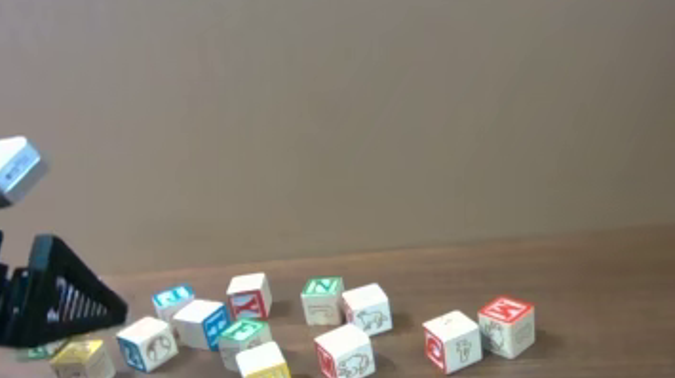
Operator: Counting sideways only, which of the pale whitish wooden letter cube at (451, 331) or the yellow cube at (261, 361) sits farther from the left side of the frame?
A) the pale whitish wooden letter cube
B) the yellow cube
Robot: A
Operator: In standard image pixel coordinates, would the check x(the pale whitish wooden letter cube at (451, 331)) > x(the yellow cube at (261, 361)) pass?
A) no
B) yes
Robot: B
